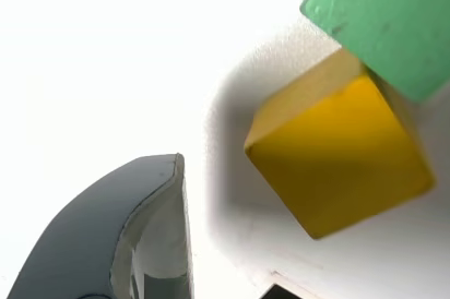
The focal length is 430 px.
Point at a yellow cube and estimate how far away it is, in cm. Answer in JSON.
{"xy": [339, 154], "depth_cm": 12.1}
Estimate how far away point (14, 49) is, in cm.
17.9
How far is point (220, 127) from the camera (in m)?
0.171
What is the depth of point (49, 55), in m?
0.175
